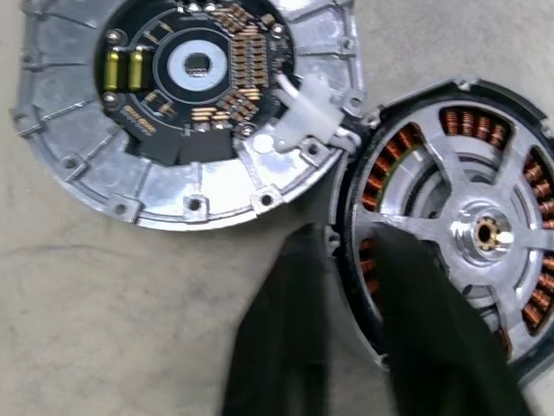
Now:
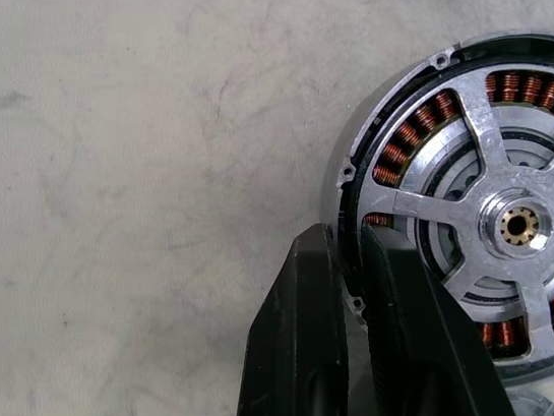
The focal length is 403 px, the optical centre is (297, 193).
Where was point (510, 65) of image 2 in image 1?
moved
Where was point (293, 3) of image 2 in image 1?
out of view
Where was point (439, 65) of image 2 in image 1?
moved
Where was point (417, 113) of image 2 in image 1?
moved
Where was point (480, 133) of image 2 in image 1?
moved
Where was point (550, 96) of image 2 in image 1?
moved
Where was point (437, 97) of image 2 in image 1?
moved
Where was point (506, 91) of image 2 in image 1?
moved
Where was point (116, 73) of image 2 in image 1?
out of view
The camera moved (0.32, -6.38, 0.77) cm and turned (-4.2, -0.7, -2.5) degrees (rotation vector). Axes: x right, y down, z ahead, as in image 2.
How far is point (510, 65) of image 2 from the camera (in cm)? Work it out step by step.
Match in image 1: it moved, so can't triangulate
Estimated depth ≈ 9.7 cm
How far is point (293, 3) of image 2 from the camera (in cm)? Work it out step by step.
Match in image 1: out of view, so can't triangulate
Estimated depth ≈ 12.3 cm
